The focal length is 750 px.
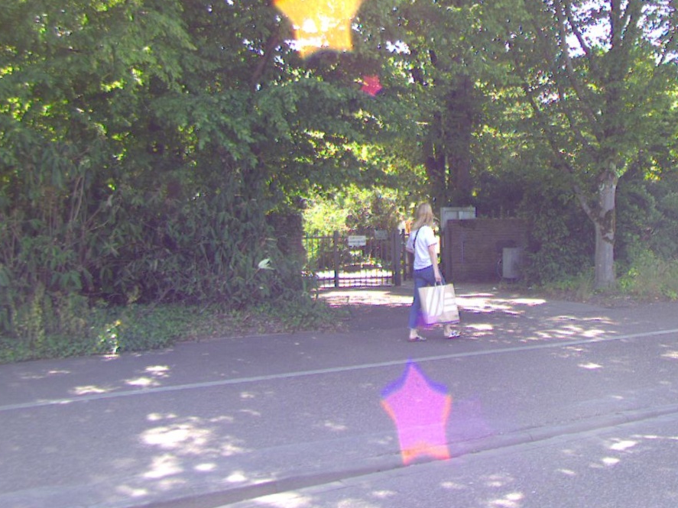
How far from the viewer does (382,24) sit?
9.38 meters

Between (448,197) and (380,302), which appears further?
(448,197)

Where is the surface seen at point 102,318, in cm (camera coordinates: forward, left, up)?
(866, 260, -68)

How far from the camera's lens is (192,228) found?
10178 mm

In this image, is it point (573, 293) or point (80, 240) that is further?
point (573, 293)

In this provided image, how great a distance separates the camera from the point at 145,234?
10.8 meters

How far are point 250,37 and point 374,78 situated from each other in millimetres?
2149

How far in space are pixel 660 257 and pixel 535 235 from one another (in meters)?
2.55

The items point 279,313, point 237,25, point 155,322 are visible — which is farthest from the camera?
point 237,25

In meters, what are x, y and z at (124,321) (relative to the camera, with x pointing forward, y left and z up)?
(8.60, 2.35, -0.70)

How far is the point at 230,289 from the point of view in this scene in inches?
393

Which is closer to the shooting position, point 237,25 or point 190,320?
point 190,320

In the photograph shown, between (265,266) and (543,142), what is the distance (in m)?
6.18

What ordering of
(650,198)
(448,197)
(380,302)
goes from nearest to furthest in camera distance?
(380,302) < (650,198) < (448,197)

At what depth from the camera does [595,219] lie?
13.3 meters

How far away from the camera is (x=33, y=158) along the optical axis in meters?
9.45

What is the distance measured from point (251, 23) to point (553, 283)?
24.2 ft

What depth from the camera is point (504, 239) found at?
1853 cm

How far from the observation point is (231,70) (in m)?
11.2

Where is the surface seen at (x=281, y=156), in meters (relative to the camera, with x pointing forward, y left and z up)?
(11.05, 0.82, 1.39)

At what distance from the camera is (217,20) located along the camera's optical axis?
36.0 ft

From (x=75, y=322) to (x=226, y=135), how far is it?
2708mm

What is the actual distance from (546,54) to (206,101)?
288 inches
